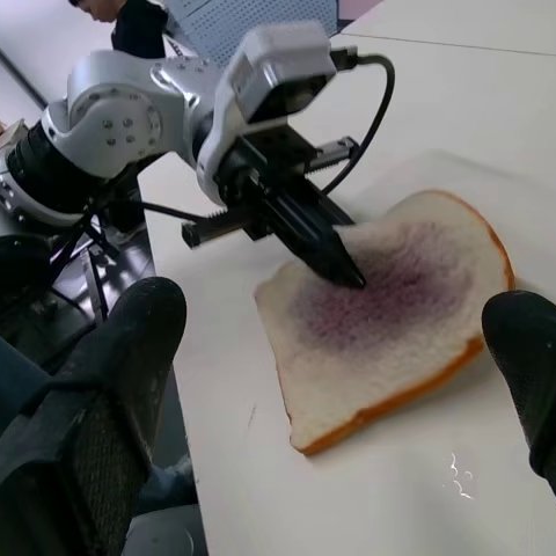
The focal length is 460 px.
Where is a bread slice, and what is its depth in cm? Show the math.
Pixel: (357, 353)
Endpoints: (278, 369), (502, 246)
Size in pixels = sqrt((502 - 278)^2 + (369 - 246)^2) = 256 px
True size ≈ 14.2 cm
Depth = focal length * true size / size in pixels = 460 * 14.2 / 256 = 25.5 cm
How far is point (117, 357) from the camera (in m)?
0.070
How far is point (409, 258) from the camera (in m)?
0.260
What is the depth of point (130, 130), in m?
0.294
